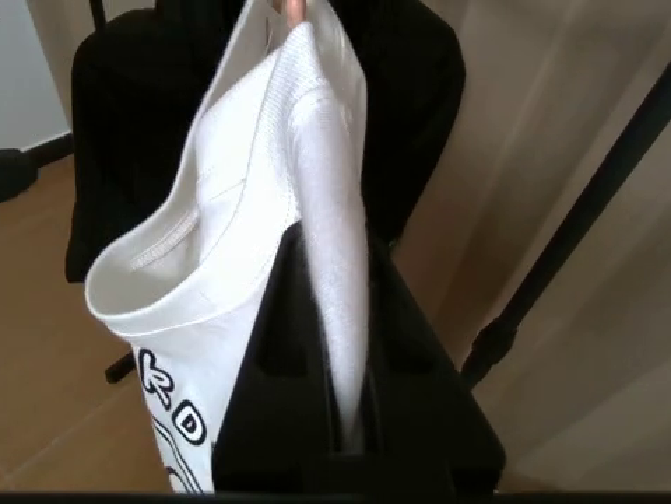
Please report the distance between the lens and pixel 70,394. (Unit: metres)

Estimated at 1.114 m.

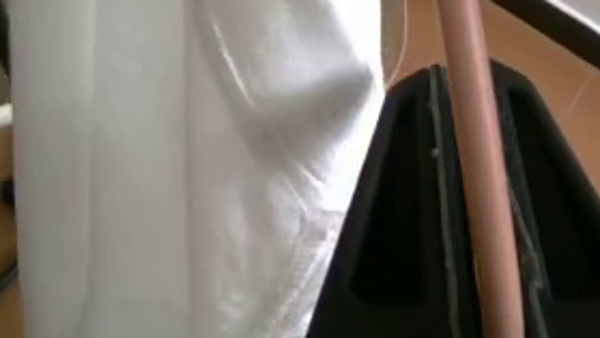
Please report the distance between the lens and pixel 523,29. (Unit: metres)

Estimated at 1.482 m.

